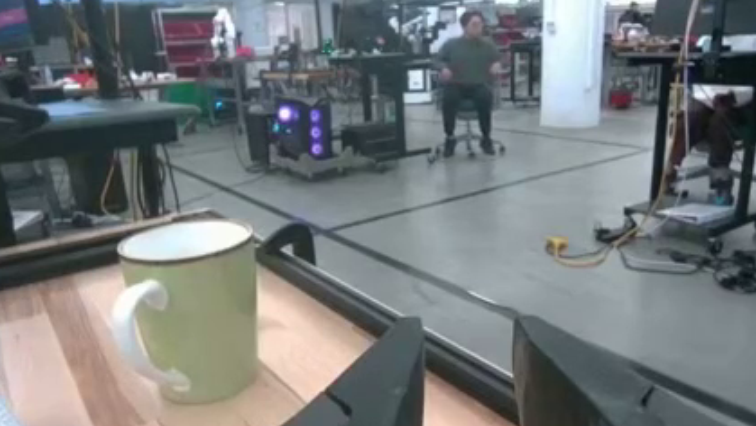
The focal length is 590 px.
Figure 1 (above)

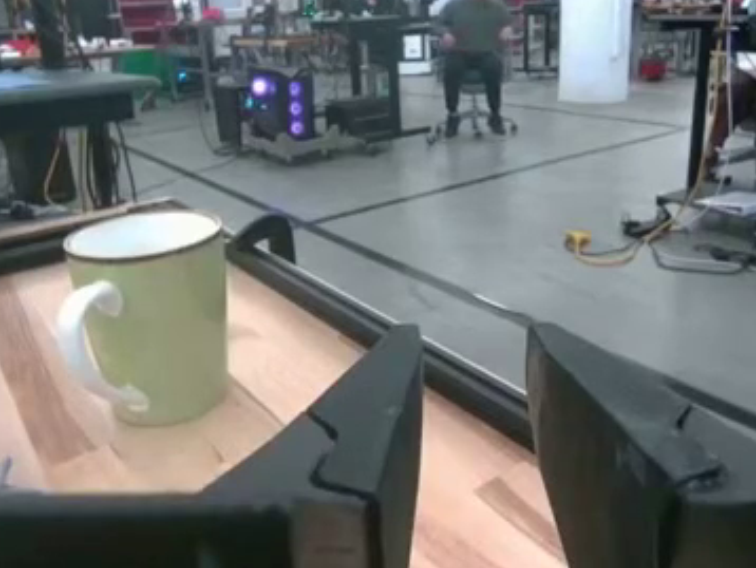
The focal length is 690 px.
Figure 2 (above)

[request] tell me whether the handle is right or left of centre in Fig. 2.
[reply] left
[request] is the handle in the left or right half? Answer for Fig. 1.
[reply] left
